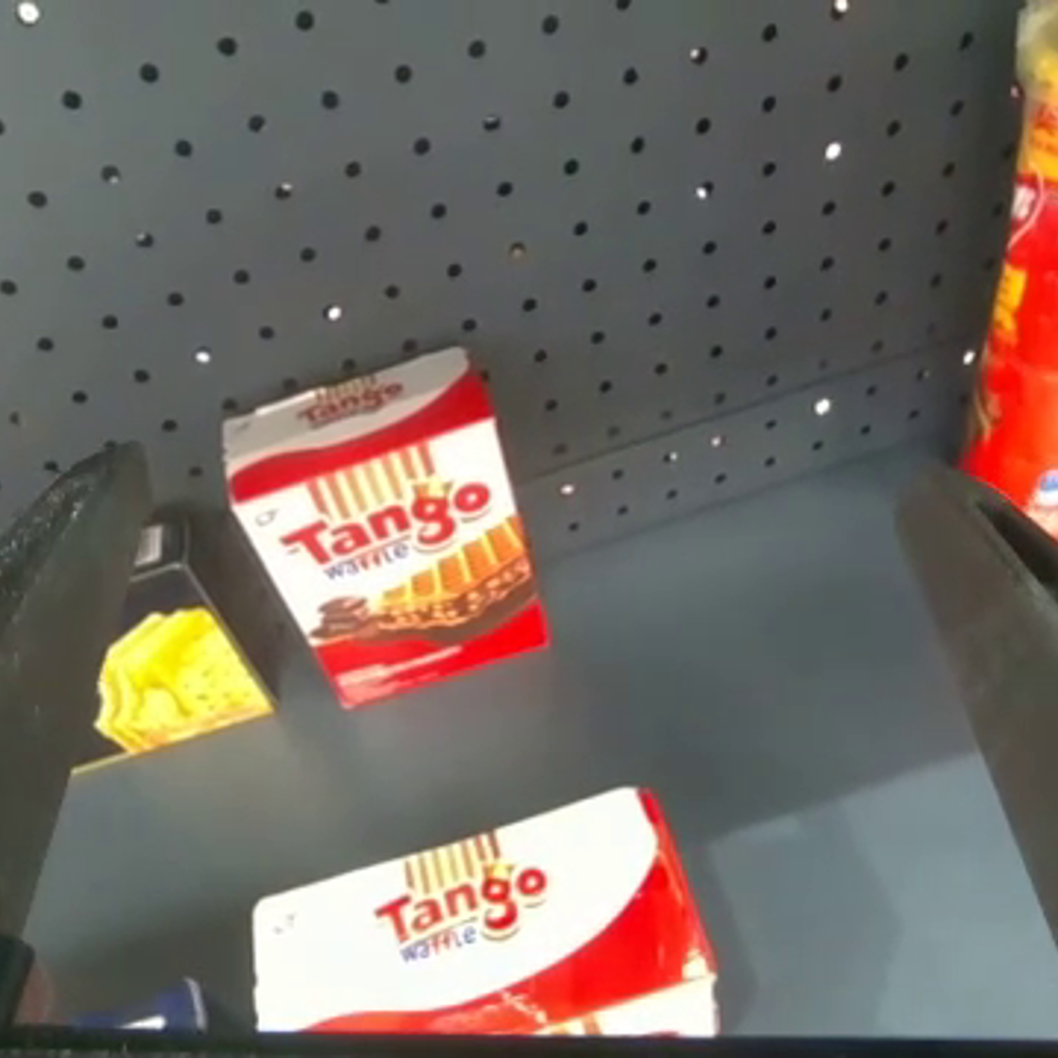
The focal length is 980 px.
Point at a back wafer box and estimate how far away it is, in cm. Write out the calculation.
Pixel: (365, 465)
Edge pixels: (268, 570), (510, 489)
Size in the image = √((510 - 268)² + (570 - 489)²) = 255 px
Physical size ≈ 9.6 cm
Depth = focal length · physical size / size in the image = 980 · 9.6 / 255 = 36.9 cm
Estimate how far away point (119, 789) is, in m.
0.435
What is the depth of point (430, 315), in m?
0.374
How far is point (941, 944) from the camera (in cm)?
32.2
